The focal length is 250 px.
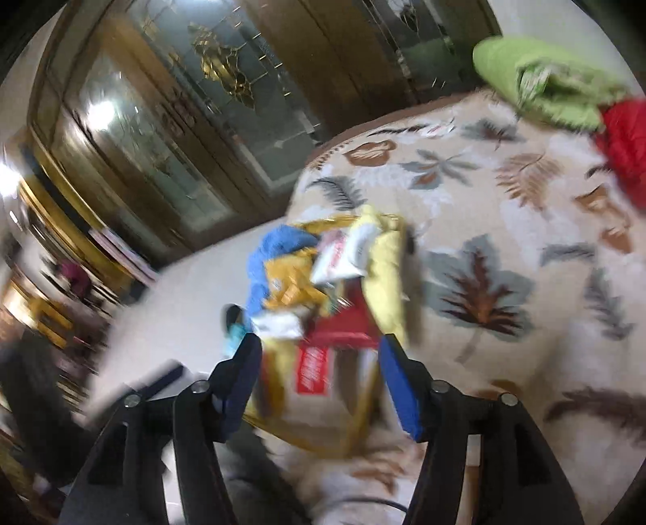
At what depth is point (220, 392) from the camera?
7.9cm

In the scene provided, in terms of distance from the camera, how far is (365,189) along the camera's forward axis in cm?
43.4

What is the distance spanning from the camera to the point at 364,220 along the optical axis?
28.0cm

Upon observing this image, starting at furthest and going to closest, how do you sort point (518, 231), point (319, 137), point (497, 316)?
point (319, 137) → point (518, 231) → point (497, 316)

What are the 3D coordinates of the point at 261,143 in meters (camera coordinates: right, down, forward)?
(-0.308, -0.675, 1.140)

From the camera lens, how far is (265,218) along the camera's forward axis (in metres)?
1.532

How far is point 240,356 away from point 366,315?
0.466 ft

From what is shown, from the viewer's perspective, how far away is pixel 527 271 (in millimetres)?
211

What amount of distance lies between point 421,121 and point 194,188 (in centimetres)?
140.9

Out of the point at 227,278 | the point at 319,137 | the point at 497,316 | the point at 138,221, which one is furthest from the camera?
the point at 138,221

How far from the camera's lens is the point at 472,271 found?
0.825 feet

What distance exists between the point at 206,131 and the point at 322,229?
3.872 ft

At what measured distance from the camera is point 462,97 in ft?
1.635

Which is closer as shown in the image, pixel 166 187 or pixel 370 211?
pixel 370 211

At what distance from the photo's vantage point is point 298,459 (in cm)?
21.7

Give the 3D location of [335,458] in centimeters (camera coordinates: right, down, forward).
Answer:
(1.4, 16.5, 17.7)

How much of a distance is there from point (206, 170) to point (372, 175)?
122.6cm

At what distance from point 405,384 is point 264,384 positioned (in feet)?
0.656

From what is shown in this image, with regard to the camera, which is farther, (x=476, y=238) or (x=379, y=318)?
(x=476, y=238)

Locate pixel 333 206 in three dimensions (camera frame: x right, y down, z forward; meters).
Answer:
(0.024, -0.123, 0.448)

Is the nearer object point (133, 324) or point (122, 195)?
point (122, 195)

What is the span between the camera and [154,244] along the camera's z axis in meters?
1.941

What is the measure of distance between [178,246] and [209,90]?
1381 millimetres
